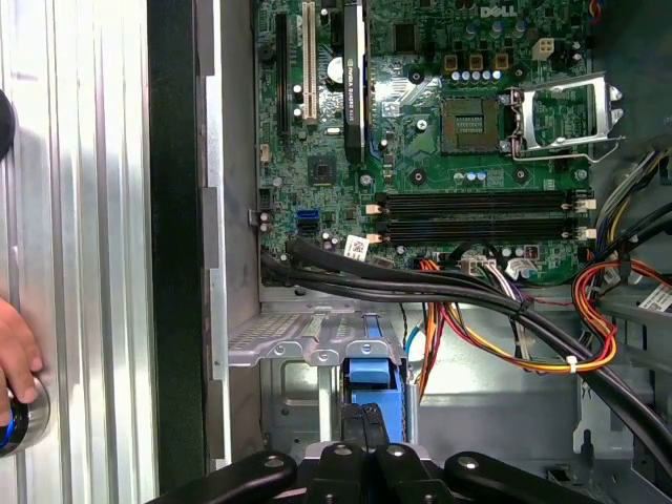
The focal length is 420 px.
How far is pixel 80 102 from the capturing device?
340 mm

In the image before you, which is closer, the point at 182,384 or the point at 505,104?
the point at 182,384

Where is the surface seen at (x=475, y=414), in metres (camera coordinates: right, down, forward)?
(0.109, 0.124, 0.324)

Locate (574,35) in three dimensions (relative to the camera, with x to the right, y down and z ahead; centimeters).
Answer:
(17.5, -16.2, 30.0)

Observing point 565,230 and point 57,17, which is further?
point 57,17

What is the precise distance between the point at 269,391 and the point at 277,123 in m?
0.207

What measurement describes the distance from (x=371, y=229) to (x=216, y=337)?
170mm

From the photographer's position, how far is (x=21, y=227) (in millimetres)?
344

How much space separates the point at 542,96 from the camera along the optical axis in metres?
0.302

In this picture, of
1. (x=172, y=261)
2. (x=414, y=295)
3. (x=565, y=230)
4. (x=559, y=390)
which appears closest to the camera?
(x=172, y=261)

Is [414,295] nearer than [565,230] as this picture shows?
Yes

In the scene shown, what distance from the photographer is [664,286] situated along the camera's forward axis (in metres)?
0.261

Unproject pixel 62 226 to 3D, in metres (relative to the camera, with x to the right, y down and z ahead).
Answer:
(-0.228, -0.025, 0.342)

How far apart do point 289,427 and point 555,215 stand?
259 millimetres

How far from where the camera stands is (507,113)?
302 mm

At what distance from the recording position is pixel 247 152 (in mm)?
294

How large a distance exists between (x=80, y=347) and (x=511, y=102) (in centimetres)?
39.2

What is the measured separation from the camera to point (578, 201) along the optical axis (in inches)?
11.29

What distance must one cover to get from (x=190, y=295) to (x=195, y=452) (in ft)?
0.198

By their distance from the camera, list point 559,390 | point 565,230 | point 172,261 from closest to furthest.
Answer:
point 172,261, point 565,230, point 559,390

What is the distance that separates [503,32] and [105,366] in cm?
40.8

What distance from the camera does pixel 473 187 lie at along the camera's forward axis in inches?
12.02

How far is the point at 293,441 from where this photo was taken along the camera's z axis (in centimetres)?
32.7
